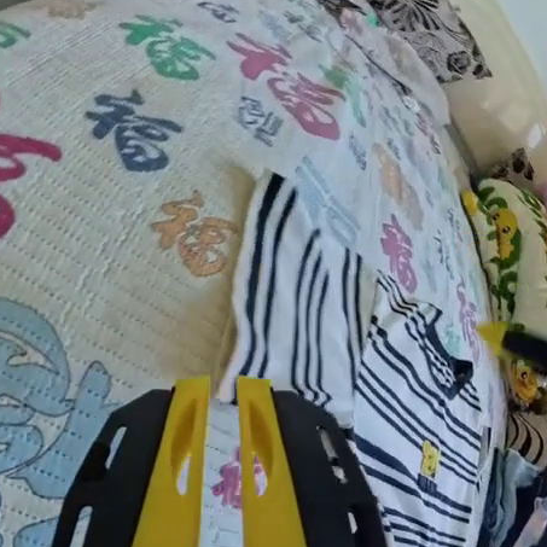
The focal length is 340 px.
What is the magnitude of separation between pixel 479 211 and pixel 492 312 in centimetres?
30.9

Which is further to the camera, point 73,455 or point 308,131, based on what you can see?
point 308,131

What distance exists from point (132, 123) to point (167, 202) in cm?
6.6

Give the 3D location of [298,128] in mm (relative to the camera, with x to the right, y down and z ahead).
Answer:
(31, -164, 375)

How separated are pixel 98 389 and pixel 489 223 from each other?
3.939ft

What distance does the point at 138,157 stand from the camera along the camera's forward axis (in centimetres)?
20.9

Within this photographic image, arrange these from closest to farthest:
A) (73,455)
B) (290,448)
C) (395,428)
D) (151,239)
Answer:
(290,448), (73,455), (151,239), (395,428)

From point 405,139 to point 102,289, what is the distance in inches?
30.32

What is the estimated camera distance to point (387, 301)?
15.17 inches

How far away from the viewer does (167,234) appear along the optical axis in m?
0.204

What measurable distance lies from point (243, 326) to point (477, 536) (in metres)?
0.754

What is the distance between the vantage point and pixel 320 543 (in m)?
0.055

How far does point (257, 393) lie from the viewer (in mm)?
105

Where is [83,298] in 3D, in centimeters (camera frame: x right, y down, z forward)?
(-9.5, 0.9, 15.5)

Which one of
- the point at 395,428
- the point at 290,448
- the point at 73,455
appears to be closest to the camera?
the point at 290,448

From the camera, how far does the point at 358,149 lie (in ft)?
1.598

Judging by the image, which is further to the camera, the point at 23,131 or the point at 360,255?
the point at 360,255

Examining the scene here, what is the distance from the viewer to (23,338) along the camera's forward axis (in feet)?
0.418

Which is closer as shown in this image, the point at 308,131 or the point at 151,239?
the point at 151,239

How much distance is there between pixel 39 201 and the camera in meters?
0.155

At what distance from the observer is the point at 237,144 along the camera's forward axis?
0.932ft

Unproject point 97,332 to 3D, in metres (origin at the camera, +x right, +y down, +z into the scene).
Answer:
(-0.089, 0.026, 0.154)

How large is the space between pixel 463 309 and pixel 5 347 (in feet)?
2.434
